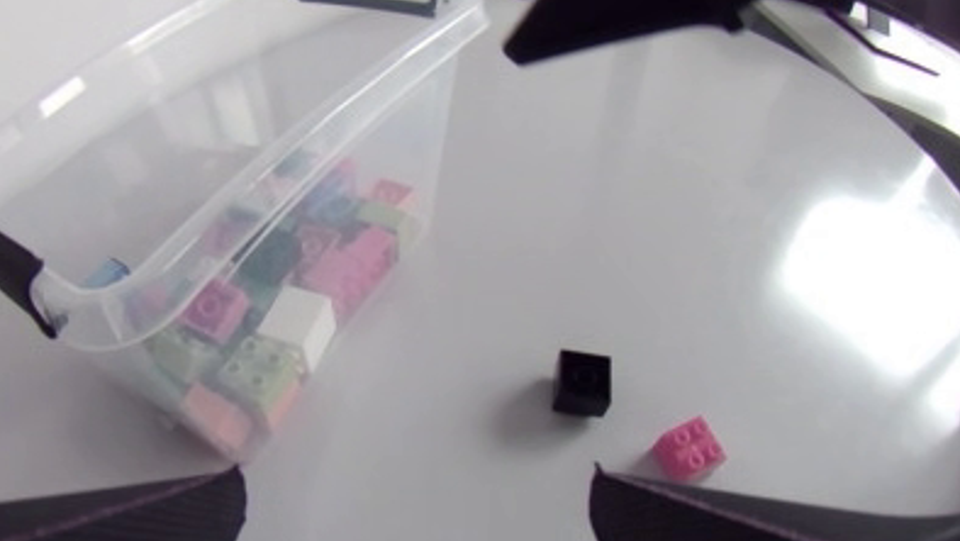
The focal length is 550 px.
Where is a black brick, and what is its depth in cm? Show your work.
Location: (585, 383)
Opposite edges: (579, 418), (587, 353)
Apparent size = √((587 - 579)² + (418 - 353)²) = 65 px
Real size ≈ 3.9 cm
Depth = focal length · real size / apparent size = 550 · 3.9 / 65 = 33.0 cm
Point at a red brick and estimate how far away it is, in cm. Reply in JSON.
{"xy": [688, 452], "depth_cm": 28.0}
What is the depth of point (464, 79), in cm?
55.1
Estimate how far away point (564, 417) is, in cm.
31.6
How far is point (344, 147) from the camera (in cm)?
20.6
